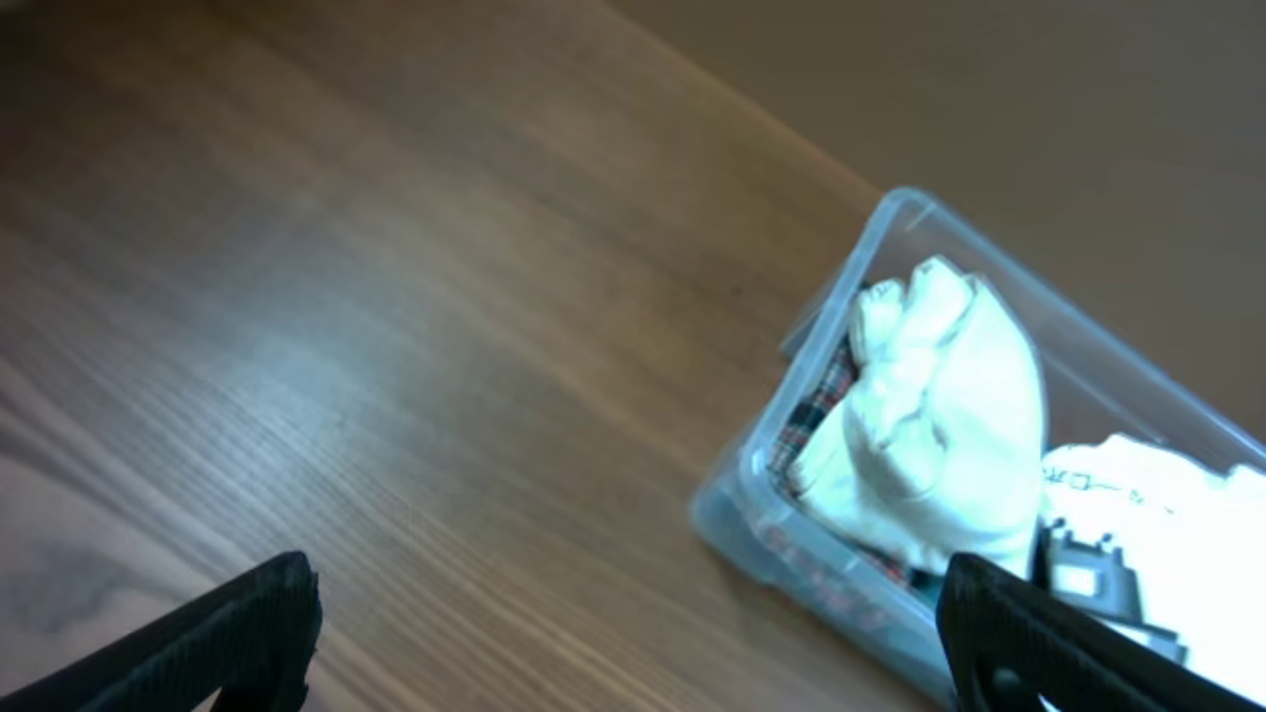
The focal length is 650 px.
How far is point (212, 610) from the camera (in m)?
0.07
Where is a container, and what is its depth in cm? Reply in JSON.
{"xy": [1110, 394], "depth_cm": 47.6}
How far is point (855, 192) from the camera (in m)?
0.63
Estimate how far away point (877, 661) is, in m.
0.44
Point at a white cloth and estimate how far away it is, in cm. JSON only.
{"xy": [916, 471], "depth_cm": 34.3}
